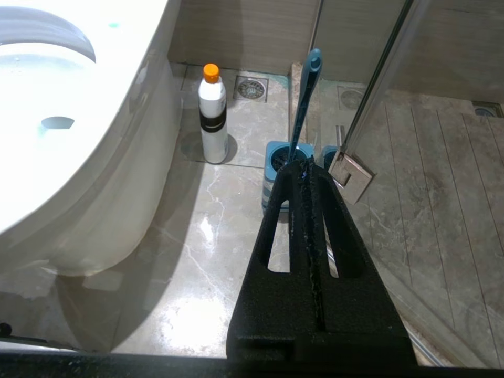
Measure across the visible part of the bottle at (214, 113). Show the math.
Physical size ≈ 6.0 cm
Endpoints: (199, 114), (226, 113)
Size in the image = √((226 − 199)² + (114 − 113)²) = 27 px
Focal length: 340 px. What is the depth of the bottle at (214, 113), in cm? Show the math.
Depth = focal length × physical size ÷ size in the image = 340 × 6.0 ÷ 27 = 75.6 cm
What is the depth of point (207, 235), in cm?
81.2
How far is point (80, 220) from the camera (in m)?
0.51
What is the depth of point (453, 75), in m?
0.37
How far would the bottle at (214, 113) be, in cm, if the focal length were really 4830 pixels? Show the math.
Depth = focal length × physical size ÷ size in the image = 4830 × 6.0 ÷ 27 = 1073.3 cm
